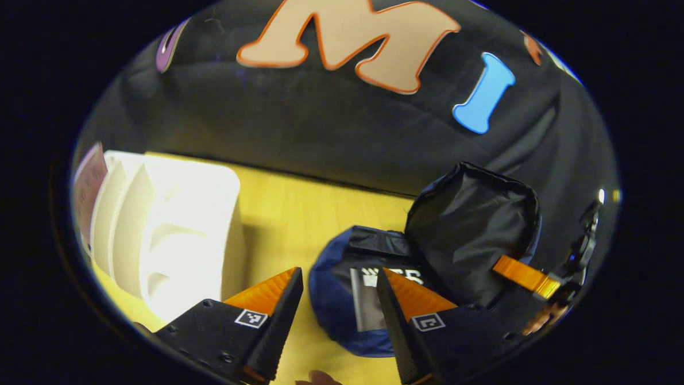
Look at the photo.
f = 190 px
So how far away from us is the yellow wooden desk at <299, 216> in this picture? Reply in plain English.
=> About 43.9 cm.
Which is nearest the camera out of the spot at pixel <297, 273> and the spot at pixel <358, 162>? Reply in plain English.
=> The spot at pixel <297, 273>.
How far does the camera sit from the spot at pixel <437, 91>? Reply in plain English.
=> 31.2 cm or so.
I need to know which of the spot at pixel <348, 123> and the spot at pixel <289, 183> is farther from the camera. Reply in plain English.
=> I think the spot at pixel <289, 183>.
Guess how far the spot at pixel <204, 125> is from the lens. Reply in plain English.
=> It's 33.9 cm away.
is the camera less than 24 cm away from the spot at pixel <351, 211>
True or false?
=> False.
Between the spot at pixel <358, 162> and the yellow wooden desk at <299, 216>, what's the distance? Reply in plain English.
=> Approximately 21.5 cm.
